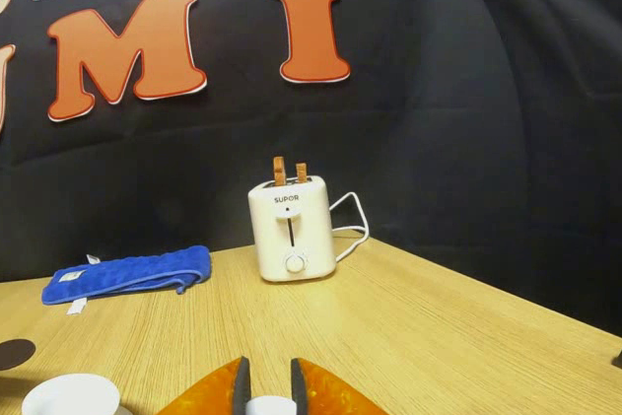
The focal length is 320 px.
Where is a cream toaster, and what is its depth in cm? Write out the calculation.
Location: (291, 230)
Edge pixels: (252, 225), (330, 213)
Span in the image = √((330 − 252)² + (225 − 213)²) = 79 px
Real span ≈ 12.3 cm
Depth = focal length × real span / span in the image = 320 × 12.3 / 79 = 49.8 cm
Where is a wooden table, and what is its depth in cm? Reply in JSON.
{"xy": [421, 342], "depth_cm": 26.5}
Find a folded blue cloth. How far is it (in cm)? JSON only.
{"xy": [120, 274], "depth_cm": 55.9}
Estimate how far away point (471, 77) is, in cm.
56.6
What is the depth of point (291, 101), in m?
0.671
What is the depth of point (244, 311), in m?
0.414
